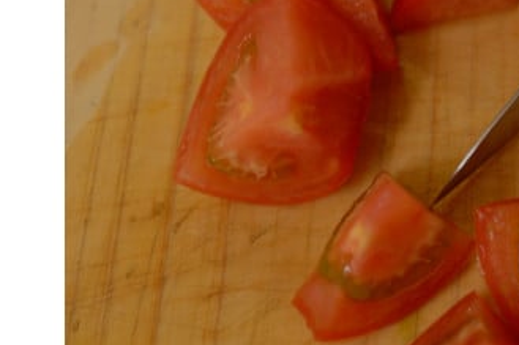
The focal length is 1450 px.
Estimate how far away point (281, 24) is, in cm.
31.4
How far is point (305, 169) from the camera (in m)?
0.313
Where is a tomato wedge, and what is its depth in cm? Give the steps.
Position in the image: (278, 104)
Edge pixels: (231, 197), (328, 8)
Span in the image = √((328 - 231)² + (197 - 8)²) = 212 px
Physical span ≈ 4.6 cm
Distance from the camera = focal length × physical span / span in the image = 1450 × 4.6 / 212 = 31.5 cm
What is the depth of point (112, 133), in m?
0.326
